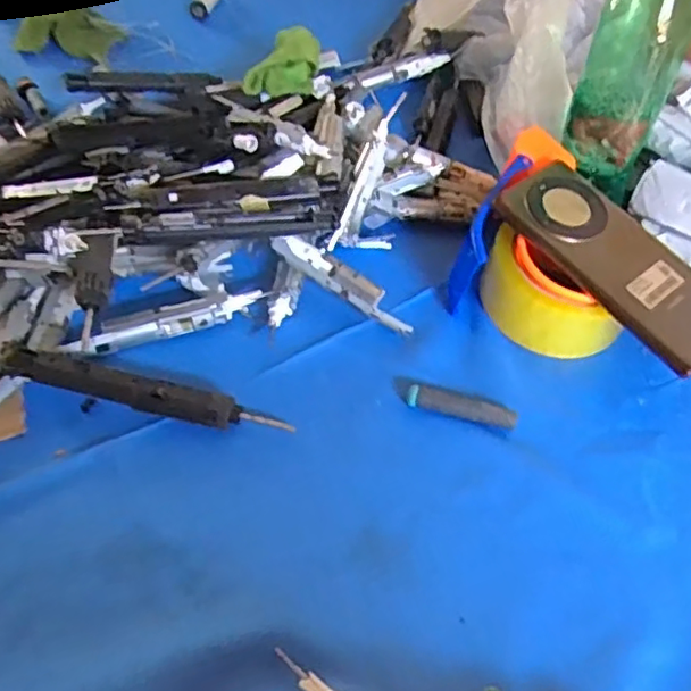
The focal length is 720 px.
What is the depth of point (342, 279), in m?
0.482
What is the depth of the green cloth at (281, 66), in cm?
62.5
